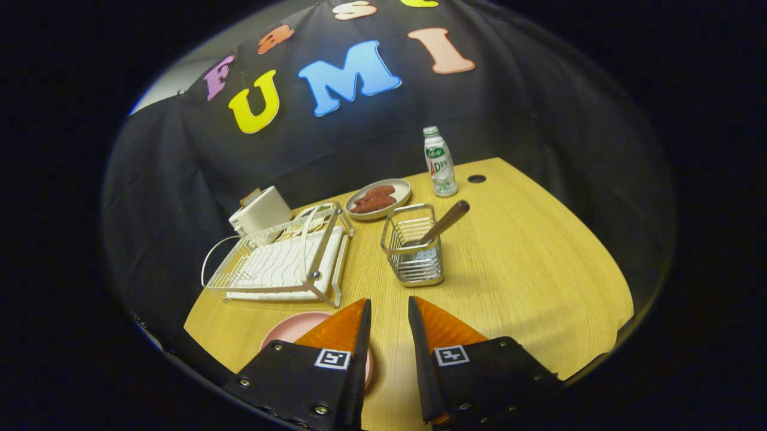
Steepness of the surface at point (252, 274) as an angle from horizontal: 3°
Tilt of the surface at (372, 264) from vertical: 90°
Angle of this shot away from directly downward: 62°
